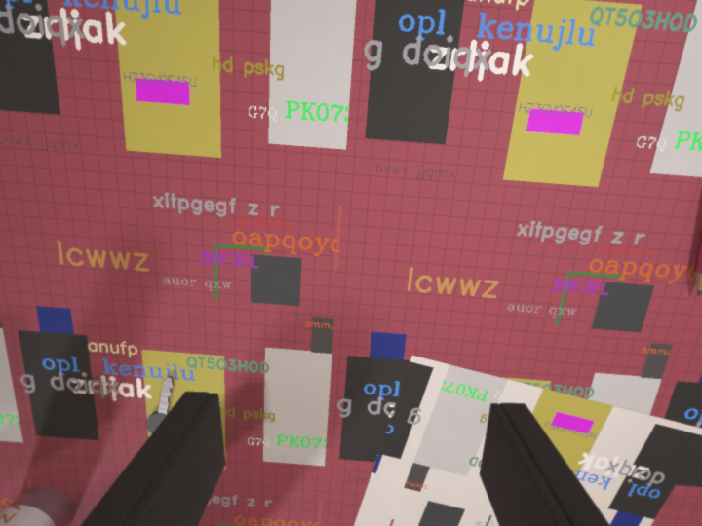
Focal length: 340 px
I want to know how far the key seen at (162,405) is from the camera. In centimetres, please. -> It's about 22.8 cm away.
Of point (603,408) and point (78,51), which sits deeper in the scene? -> Point (603,408), it's more distant.
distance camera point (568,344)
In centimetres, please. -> It's roughly 21.5 cm from the lens.
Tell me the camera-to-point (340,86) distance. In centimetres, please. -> Roughly 18.2 cm from the viewpoint.
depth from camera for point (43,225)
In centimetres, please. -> It's about 20.3 cm away.
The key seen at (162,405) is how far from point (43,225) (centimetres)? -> About 13.5 cm, straight-line.
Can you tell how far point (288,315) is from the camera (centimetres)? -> Depth: 21.4 cm.
